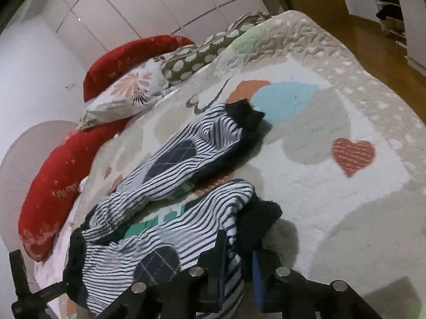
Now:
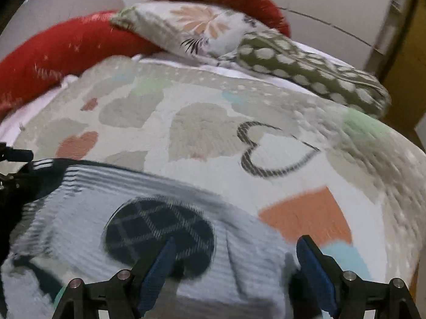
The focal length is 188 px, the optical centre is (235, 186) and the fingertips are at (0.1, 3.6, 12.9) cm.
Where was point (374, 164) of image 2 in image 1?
[268, 48]
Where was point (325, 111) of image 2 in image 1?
[224, 56]
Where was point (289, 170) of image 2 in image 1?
[219, 94]
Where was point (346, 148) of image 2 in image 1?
[249, 59]
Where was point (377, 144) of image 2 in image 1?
[257, 38]
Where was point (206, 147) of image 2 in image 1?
[176, 124]
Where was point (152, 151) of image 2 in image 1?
[152, 149]
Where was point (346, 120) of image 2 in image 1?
[234, 48]
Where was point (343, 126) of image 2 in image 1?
[236, 52]
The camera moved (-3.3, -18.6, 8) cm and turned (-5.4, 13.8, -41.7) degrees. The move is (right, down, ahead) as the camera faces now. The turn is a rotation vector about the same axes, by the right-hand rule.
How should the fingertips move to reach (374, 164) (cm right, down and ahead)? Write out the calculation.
Match in image 1: (268, 48)
Lens distortion: too large to triangulate
Depth by eye ≈ 23.0 cm
Right of the camera ≈ 21.3 cm
Down from the camera ≈ -3.3 cm
Offset = (right, down, depth) − fingertips = (21.3, -3.3, 23.0) − (0.1, 3.6, 12.9) = (21.2, -6.9, 10.1) cm
Between the fingers? no
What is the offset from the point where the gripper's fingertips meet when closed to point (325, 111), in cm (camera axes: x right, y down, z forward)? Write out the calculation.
Match in image 1: (224, 56)
Lens distortion: too large to triangulate
Depth by eye ≈ 27.3 cm
Right of the camera ≈ 15.1 cm
Down from the camera ≈ -12.5 cm
Offset = (right, down, depth) − fingertips = (15.1, -12.5, 27.3) − (0.1, 3.6, 12.9) = (15.0, -16.1, 14.4) cm
Between the fingers? no
